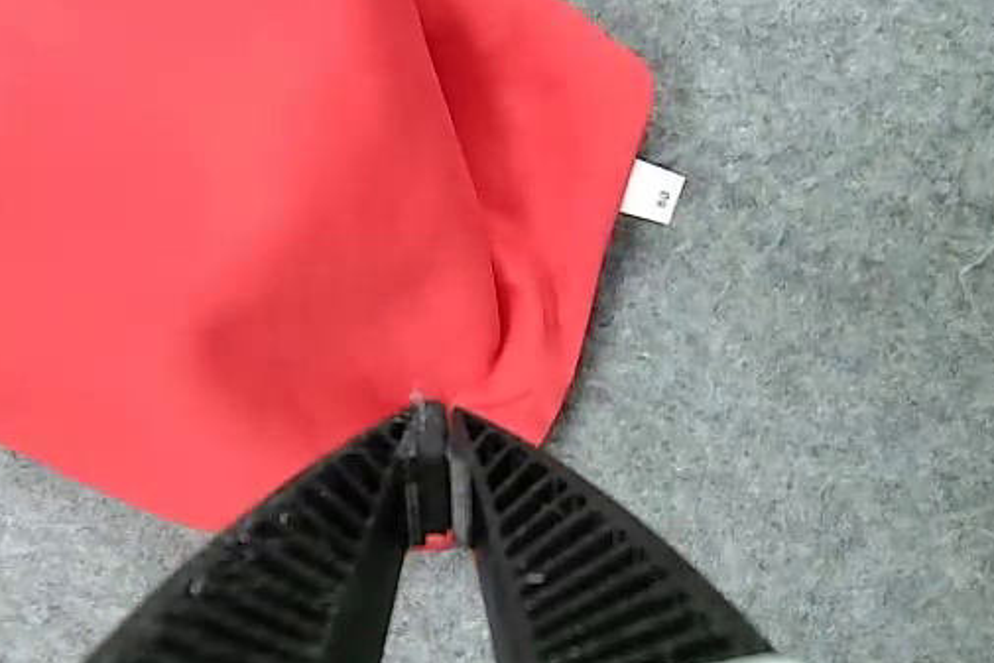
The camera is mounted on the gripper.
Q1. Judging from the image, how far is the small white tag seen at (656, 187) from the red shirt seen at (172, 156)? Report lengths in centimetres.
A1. About 12.8 cm.

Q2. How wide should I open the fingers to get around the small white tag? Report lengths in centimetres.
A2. About 1.5 cm.

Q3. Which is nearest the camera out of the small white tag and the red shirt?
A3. The red shirt.

